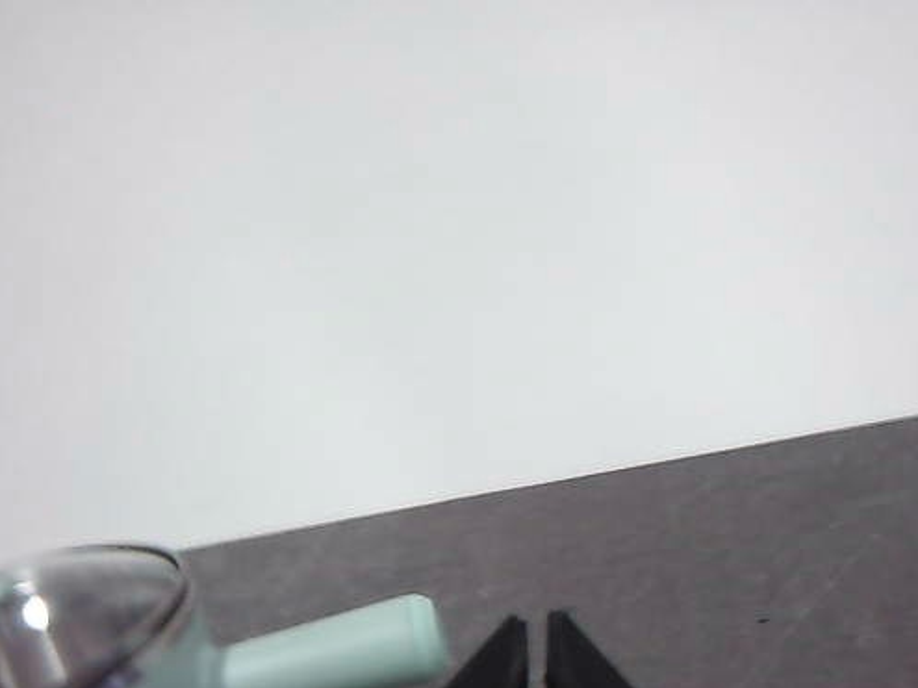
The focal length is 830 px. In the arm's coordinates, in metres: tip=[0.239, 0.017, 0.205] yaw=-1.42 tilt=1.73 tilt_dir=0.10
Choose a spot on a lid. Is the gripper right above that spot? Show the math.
Lid: pixel (32, 635)
Where the gripper would land: below the image
Gap right in the image ≈ -0.201 m
Gap up in the image ≈ 0.178 m
Image right, in the arm's axes = (cos(yaw), sin(yaw)) = (cos(-1.42), sin(-1.42)) = (0.150, -0.989)
Image up, in the arm's axes = (-sin(yaw), cos(yaw)) = (0.989, 0.150)
Move = gap right * image right + gap up * image up = -0.201 * (0.150, -0.989) + 0.178 * (0.989, 0.150) = (0.146, 0.225) m
New position = tip + move = (0.239, 0.017) + (0.146, 0.225) = (0.385, 0.242) m
Distance to move = sqrt(0.146^2 + 0.225^2) = 0.268 m
Lined up (within 0.02 m)? 0.268 >= 0.02, so no
